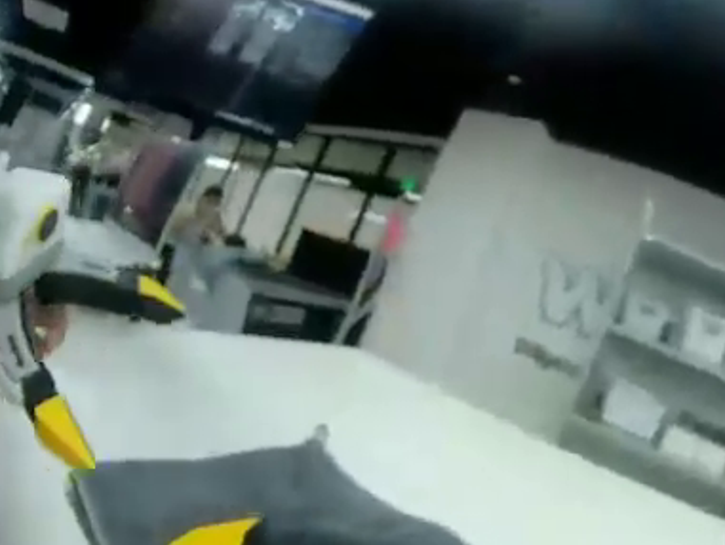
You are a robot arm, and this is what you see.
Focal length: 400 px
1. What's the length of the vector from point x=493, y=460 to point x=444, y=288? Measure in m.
My estimate is 2.383 metres.
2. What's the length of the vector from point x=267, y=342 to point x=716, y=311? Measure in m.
My estimate is 2.735 metres.
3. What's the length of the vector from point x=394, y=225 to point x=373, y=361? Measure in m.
My estimate is 1.982 metres.
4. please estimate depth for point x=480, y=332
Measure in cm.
I'd estimate 287.0 centimetres.
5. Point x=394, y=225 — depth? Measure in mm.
About 3155 millimetres from the camera.
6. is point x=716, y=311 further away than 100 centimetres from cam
Yes
